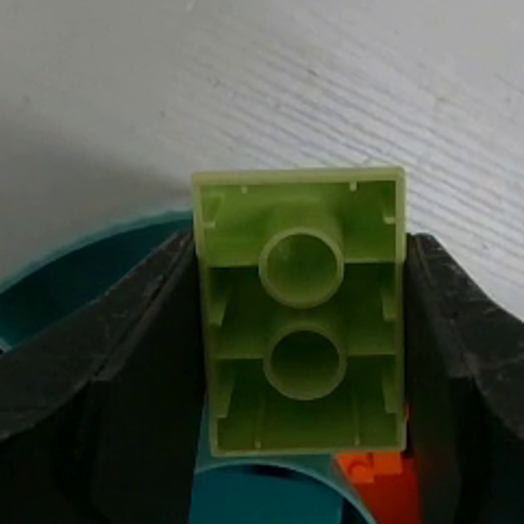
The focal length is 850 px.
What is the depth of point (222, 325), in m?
0.137
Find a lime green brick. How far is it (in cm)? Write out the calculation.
Position in the image: (298, 248)
Opposite edges: (297, 169), (307, 450)
Size in pixels = √((307 - 297)² + (450 - 169)²) = 281 px
True size ≈ 4.5 cm
Distance = focal length × true size / size in pixels = 850 × 4.5 / 281 = 13.6 cm
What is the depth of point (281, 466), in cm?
17.0
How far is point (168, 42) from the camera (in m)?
0.265
